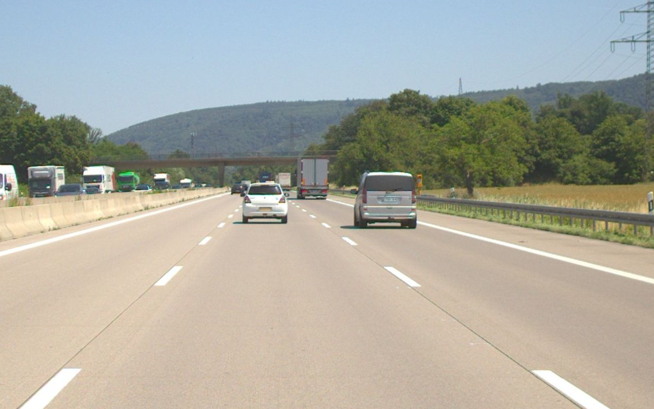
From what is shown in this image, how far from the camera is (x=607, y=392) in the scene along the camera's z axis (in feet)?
43.4

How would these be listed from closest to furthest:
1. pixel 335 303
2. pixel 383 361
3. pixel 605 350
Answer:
pixel 383 361, pixel 605 350, pixel 335 303

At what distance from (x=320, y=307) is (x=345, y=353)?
5.77 metres

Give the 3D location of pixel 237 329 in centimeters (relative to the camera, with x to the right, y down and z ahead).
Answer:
(-91, 126, 1846)

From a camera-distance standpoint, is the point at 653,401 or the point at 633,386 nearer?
the point at 653,401

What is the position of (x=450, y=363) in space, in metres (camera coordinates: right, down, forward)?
(1.04, 1.33, 15.29)

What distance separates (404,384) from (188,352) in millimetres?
3039

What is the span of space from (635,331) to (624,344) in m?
1.57

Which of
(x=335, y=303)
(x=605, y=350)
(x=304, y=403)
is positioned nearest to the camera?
(x=304, y=403)

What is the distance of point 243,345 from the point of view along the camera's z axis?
1686cm

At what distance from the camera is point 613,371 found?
14701 millimetres

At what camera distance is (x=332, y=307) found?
2185cm

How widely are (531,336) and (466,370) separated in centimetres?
344

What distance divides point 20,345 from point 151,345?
3.99 feet

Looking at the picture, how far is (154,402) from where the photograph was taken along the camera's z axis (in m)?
12.5

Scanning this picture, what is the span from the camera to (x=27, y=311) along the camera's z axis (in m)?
20.8

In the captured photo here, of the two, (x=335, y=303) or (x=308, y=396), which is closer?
(x=308, y=396)

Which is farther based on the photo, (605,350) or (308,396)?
(605,350)

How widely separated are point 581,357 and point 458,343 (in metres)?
1.64

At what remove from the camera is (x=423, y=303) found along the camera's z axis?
22590 millimetres

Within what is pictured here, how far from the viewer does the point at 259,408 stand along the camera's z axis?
12228mm

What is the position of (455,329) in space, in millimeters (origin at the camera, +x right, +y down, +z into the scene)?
(1318, 1271, 18698)

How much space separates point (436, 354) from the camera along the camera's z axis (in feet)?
52.7
